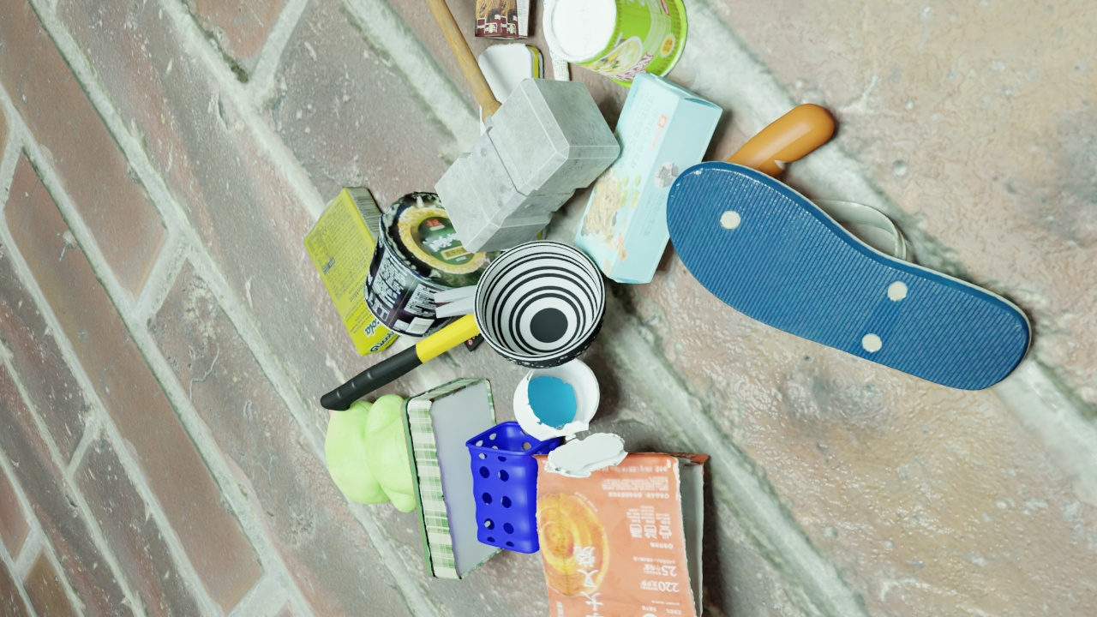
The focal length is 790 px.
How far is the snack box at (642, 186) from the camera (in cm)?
70.7
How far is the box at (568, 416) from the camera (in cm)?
75.6
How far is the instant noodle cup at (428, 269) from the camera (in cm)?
85.2
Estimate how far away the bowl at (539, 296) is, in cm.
73.4
